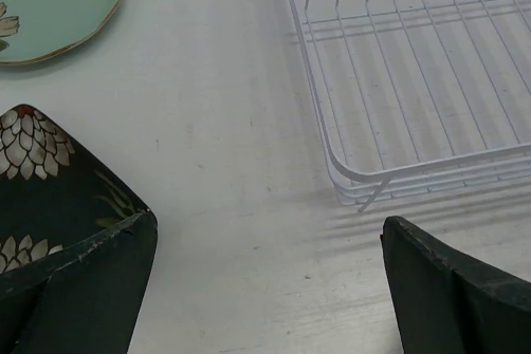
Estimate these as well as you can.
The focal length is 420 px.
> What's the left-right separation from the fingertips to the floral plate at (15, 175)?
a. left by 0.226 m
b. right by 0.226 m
a
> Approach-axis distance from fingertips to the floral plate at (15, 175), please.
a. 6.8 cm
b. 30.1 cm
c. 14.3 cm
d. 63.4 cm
c
